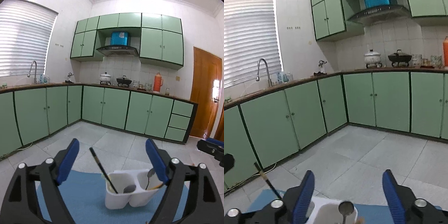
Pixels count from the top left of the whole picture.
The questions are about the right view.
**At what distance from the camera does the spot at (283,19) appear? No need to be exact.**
Around 195 cm

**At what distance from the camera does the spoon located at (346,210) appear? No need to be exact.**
Around 24 cm

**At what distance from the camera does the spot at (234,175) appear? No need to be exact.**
Around 118 cm

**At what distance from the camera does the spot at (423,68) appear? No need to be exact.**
Around 136 cm

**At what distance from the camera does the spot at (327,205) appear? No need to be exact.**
Around 26 cm

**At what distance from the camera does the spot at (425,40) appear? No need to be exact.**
Around 166 cm

